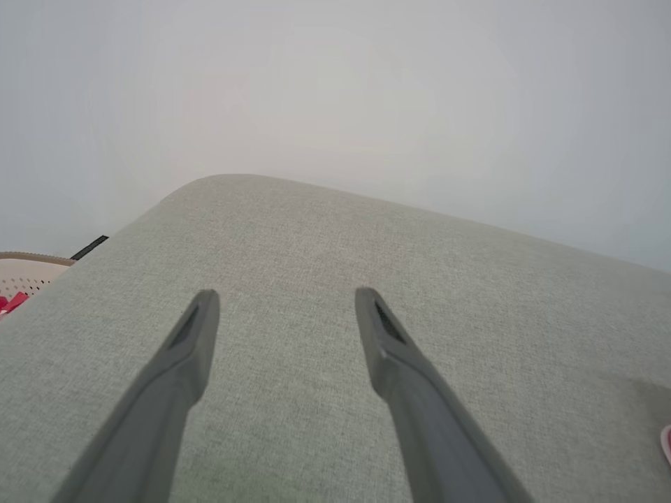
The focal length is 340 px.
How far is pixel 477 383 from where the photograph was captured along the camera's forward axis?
8.23 inches

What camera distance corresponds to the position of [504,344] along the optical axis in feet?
0.765

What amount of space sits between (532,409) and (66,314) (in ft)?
0.971

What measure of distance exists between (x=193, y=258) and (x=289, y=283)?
83 mm

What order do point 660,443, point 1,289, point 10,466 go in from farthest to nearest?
point 1,289 → point 660,443 → point 10,466

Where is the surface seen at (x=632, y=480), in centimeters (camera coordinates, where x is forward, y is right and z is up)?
(18.1, 14.9, -11.5)

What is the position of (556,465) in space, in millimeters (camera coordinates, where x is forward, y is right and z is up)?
(182, 111, -108)

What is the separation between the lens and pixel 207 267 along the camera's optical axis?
0.836 feet

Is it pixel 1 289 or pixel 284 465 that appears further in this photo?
pixel 1 289

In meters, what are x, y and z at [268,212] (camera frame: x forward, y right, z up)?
(0.323, -0.064, 0.038)

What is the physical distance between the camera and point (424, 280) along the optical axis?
26.9 cm

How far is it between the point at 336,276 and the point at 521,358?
0.129 m

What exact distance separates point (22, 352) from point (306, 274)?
191 millimetres

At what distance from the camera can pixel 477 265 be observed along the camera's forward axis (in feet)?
0.960

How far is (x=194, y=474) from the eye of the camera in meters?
0.154

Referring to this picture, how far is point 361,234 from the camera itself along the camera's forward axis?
1.008 feet

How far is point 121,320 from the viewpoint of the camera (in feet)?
0.691

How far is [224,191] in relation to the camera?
352 mm

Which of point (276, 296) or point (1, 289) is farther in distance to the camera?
point (1, 289)

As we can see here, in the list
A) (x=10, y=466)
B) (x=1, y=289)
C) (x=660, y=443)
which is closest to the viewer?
(x=10, y=466)

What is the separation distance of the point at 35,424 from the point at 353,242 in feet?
0.789

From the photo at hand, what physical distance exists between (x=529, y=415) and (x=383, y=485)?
0.305 feet

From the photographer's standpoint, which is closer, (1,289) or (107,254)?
(107,254)
